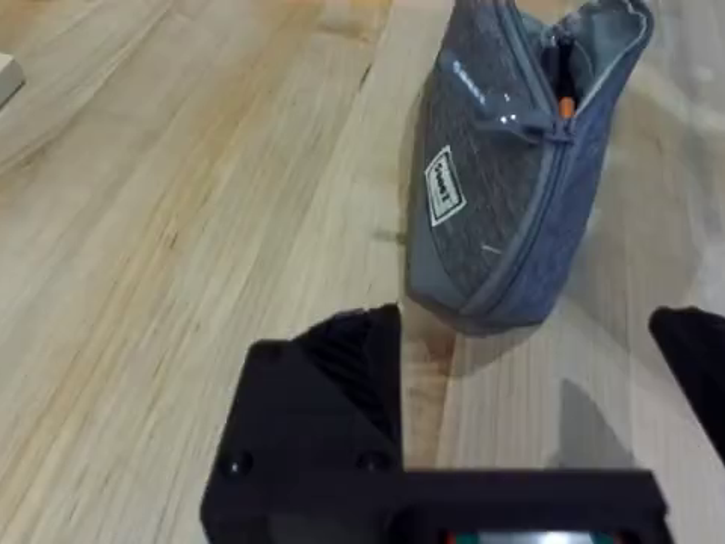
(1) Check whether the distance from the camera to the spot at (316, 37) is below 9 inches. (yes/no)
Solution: No
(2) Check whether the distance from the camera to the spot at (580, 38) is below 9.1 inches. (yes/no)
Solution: No
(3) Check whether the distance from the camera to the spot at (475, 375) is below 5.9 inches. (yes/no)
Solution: No
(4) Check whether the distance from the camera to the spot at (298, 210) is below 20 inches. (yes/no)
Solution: Yes
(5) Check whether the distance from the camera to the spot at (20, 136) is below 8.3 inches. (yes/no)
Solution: No
